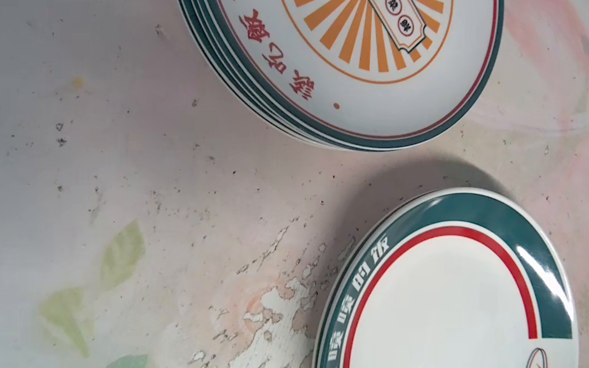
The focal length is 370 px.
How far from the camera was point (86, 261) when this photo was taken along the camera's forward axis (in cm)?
18.1

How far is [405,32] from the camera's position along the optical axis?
21.0 cm

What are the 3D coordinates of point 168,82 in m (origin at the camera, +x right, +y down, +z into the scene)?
(-0.063, -0.048, 0.196)

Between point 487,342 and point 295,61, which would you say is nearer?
point 295,61

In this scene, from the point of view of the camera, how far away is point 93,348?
180 mm

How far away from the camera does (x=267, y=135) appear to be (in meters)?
0.21

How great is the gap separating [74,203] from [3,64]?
0.06m

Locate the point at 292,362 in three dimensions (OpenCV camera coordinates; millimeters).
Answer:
(0, 95, 211)

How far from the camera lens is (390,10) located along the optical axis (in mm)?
207

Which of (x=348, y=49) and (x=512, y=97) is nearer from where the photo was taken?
(x=348, y=49)

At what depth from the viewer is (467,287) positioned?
248 millimetres

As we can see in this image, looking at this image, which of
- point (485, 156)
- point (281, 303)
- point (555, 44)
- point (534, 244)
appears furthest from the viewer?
point (555, 44)

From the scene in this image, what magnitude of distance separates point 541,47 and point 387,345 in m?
0.25

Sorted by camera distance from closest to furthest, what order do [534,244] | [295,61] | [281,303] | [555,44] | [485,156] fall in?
[295,61] < [281,303] < [534,244] < [485,156] < [555,44]

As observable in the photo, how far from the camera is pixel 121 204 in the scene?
18.7 centimetres

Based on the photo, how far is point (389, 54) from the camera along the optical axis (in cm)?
20.6

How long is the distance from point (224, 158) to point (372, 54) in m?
0.10

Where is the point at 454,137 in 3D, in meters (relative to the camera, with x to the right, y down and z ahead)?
(0.115, -0.030, 0.259)

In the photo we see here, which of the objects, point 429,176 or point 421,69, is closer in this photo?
point 421,69

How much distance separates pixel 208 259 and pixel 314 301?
0.215 feet

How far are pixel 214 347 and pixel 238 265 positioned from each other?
0.134ft

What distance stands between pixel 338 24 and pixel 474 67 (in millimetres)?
86

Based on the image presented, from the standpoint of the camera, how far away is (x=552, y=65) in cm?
29.5
